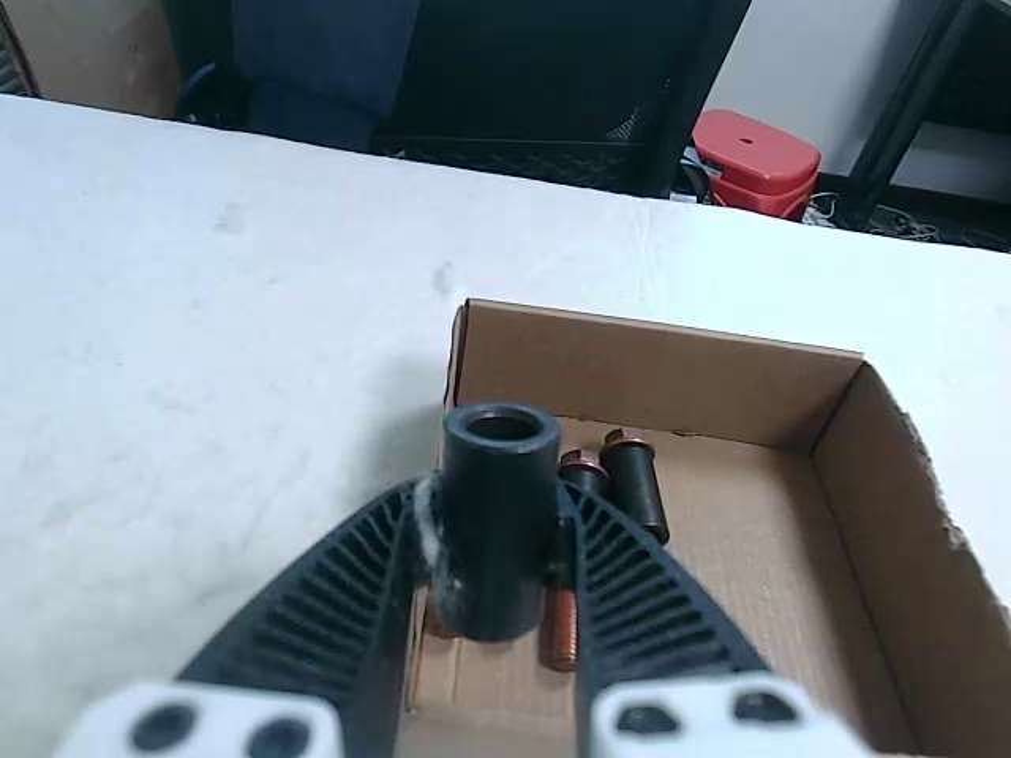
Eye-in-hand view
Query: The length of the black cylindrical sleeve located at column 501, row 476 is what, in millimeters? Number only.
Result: 41
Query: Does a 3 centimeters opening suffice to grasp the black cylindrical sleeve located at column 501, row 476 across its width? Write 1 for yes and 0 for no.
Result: 1
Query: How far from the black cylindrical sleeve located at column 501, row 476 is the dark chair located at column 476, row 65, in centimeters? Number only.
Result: 55.7
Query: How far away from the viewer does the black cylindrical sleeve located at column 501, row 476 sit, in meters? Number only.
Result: 0.113
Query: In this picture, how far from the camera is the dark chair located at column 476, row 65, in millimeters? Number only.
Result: 595
